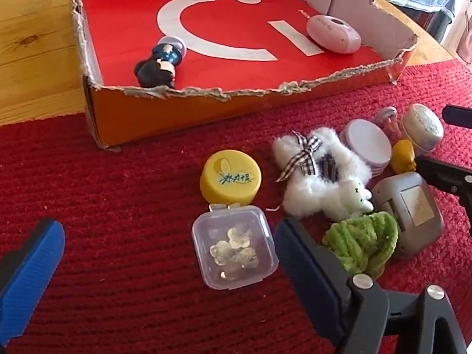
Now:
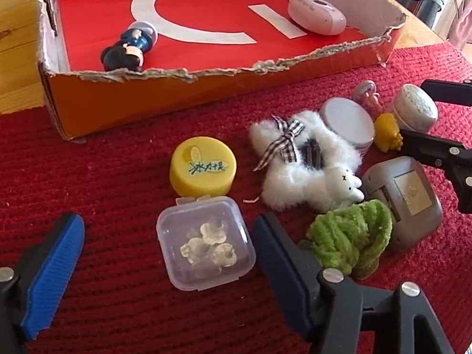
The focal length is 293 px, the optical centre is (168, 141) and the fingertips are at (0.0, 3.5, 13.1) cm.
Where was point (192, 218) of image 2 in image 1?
[223, 224]
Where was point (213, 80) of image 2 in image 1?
[243, 99]
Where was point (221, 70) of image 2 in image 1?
[252, 91]
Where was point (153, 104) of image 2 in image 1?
[185, 118]
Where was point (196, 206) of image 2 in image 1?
[227, 213]
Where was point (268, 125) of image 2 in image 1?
[289, 140]
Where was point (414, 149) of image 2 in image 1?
[430, 173]
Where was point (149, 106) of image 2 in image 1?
[182, 119]
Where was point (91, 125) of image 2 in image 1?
[127, 135]
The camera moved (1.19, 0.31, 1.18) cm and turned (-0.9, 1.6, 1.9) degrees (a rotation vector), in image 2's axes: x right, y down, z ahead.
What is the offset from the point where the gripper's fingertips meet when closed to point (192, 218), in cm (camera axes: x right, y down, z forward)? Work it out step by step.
Match in image 1: (223, 224)
Lens distortion: too large to triangulate
Depth ≈ 10.9 cm
Right of the camera = (x - centre x) × depth / focal length = (192 - 168) × 10.9 / 293 = 0.9 cm
Down from the camera = (y - centre y) × depth / focal length = (218 - 141) × 10.9 / 293 = 2.9 cm
Offset = (right, down, depth) - fingertips = (0.9, 2.9, 10.9) - (0.0, 3.5, 13.1) = (0.9, -0.6, -2.2) cm
Between the fingers? maybe
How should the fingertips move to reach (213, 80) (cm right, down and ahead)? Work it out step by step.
Match in image 1: (243, 99)
Lens distortion: too large to triangulate
Depth ≈ 12.6 cm
Right of the camera = (x - centre x) × depth / focal length = (213 - 168) × 12.6 / 293 = 1.9 cm
Down from the camera = (y - centre y) × depth / focal length = (80 - 141) × 12.6 / 293 = -2.6 cm
Offset = (right, down, depth) - fingertips = (1.9, -2.6, 12.6) - (0.0, 3.5, 13.1) = (1.9, -6.1, -0.5) cm
Between the fingers? no
